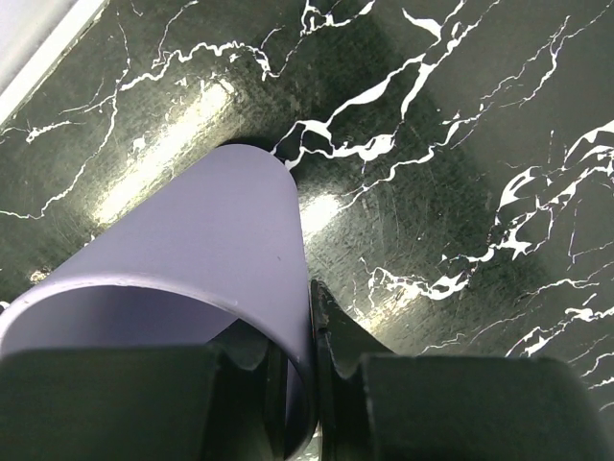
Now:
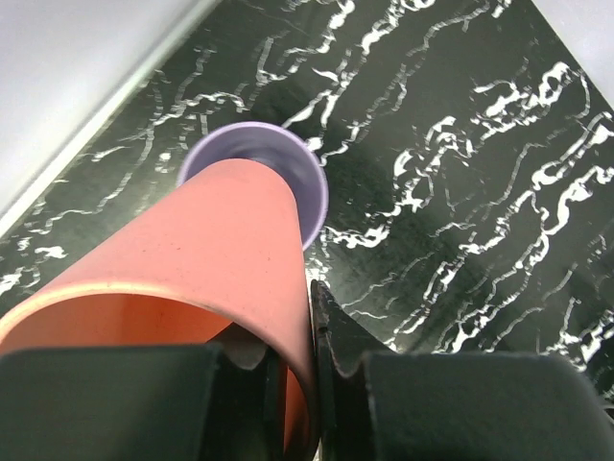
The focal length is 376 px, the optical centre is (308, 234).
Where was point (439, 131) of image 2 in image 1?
[592, 141]
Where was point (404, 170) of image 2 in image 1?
[515, 198]
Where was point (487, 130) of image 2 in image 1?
out of view
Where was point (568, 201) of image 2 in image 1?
out of view
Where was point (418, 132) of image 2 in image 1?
[557, 140]
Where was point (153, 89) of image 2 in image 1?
[120, 27]
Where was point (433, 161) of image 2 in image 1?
[565, 189]
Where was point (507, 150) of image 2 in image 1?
out of view
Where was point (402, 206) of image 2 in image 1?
[497, 250]
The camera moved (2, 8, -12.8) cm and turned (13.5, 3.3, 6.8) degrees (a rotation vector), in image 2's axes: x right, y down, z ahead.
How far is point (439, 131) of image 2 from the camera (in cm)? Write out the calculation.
Match in image 1: (592, 141)
Lens distortion: small
Without the rotation = (592, 141) rotated by (-13.5, -3.3, -6.8) degrees = (543, 204)
Shift in x = 543 - 439 = 104 px
Pixels from centre = 543 - 308 = 235 px
Depth = (focal length * move right - pixels from centre * move ahead) / shift = (376 * 2 - 235 * (-12.8)) / 104 = (752 - (-3008)) / 104 = 3760 / 104 = 36.2 cm
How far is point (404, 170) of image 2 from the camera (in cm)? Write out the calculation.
Match in image 1: (515, 198)
Lens distortion: small
Without the rotation = (515, 198) rotated by (-13.5, -3.3, -6.8) degrees = (487, 264)
Shift in y = 264 - 170 = 94 px
Pixels from centre = 264 - 234 = 30 px
Depth = (focal length * move down - pixels from centre * move ahead) / shift = (376 * 8 - 30 * (-12.8)) / 94 = (3008 - (-384)) / 94 = 3392 / 94 = 36.1 cm
